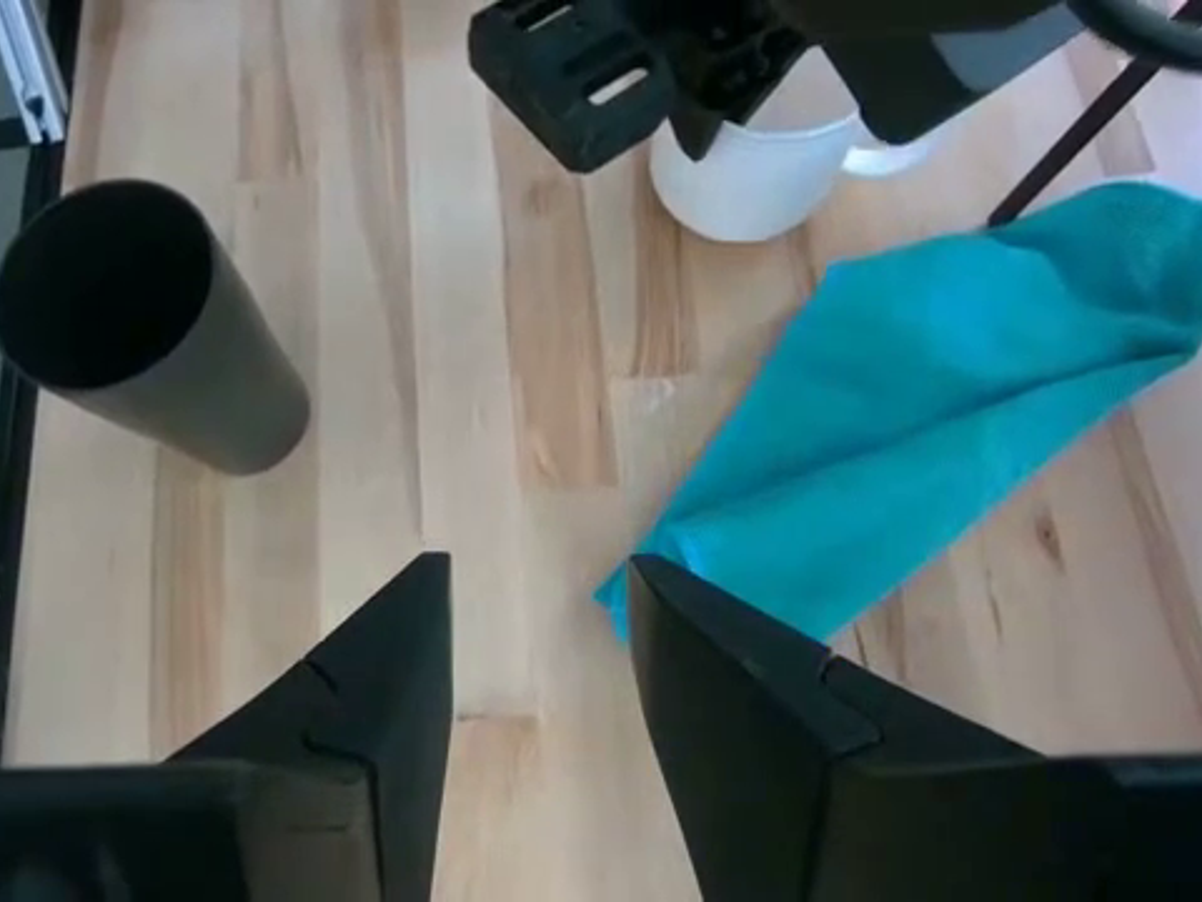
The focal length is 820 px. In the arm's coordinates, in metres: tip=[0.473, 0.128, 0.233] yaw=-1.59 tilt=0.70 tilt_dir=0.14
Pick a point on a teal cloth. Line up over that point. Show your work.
Teal cloth: pixel (972, 342)
Spot straight below the gripper: (585, 683)
Gap right in the image ≈ 0.167 m
Gap up in the image ≈ 0.134 m
Image right, in the arm's axes = (cos(yaw), sin(yaw)) = (cos(-1.59), sin(-1.59)) = (-0.019, -1.000)
Image up, in the arm's axes = (-sin(yaw), cos(yaw)) = (1.000, -0.019)
Move = gap right * image right + gap up * image up = 0.167 * (-0.019, -1.000) + 0.134 * (1.000, -0.019) = (0.131, -0.170) m
Goal = tip + move = (0.473, 0.128) + (0.131, -0.170) = (0.604, -0.042) m
Length of the move = sqrt(0.131^2 + (-0.170)^2) = 0.215 m
Lined up before the move (within 0.02 m)? 0.215 >= 0.02, so no
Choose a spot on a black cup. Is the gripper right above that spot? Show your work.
Black cup: pixel (126, 321)
Spot straight below the gripper: (585, 683)
Gap right in the image ≈ -0.170 m
Gap up in the image ≈ 0.132 m
Image right, in the arm's axes = (cos(yaw), sin(yaw)) = (cos(-1.59), sin(-1.59)) = (-0.019, -1.000)
Image up, in the arm's axes = (-sin(yaw), cos(yaw)) = (1.000, -0.019)
Move = gap right * image right + gap up * image up = -0.170 * (-0.019, -1.000) + 0.132 * (1.000, -0.019) = (0.135, 0.167) m
Goal = tip + move = (0.473, 0.128) + (0.135, 0.167) = (0.608, 0.295) m
Length of the move = sqrt(0.135^2 + 0.167^2) = 0.215 m
Lined up (within 0.02 m)? 0.215 >= 0.02, so no
